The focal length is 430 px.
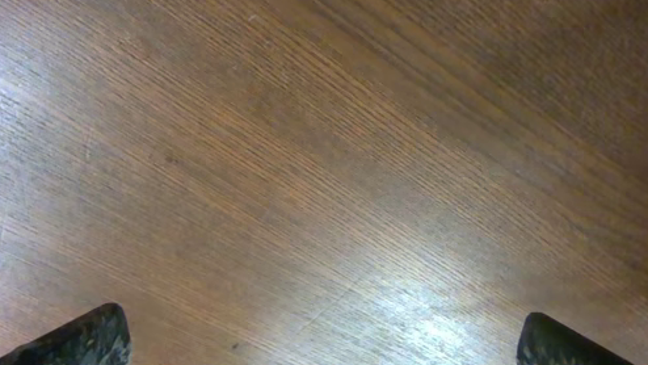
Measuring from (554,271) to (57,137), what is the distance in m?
0.27

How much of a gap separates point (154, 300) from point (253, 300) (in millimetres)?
58

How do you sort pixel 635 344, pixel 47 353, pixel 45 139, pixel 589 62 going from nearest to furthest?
1. pixel 47 353
2. pixel 589 62
3. pixel 45 139
4. pixel 635 344

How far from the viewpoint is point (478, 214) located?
0.721 ft

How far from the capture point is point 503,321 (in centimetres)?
24.9

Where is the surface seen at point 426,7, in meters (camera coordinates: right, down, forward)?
(0.044, -0.074, 0.178)

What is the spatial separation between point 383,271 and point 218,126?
0.384 ft

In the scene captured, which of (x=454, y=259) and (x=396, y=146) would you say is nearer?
(x=396, y=146)

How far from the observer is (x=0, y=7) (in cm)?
18.2

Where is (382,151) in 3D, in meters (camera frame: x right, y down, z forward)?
(0.028, -0.015, 0.206)

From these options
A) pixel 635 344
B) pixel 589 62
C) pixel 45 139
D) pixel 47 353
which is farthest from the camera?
pixel 635 344

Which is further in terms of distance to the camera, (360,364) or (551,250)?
(360,364)

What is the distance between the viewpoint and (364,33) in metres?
0.18

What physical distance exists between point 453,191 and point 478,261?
0.05 metres

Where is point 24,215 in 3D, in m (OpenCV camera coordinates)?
(-0.159, 0.018, 0.228)

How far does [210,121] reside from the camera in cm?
20.1

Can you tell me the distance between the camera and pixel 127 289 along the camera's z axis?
24.7 cm

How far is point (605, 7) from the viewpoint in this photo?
176 mm

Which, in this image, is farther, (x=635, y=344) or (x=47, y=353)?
(x=635, y=344)

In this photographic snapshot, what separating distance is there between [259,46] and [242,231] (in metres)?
0.10

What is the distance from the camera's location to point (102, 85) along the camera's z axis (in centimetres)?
19.6

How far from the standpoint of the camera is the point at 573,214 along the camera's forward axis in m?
0.22

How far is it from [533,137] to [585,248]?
76 millimetres
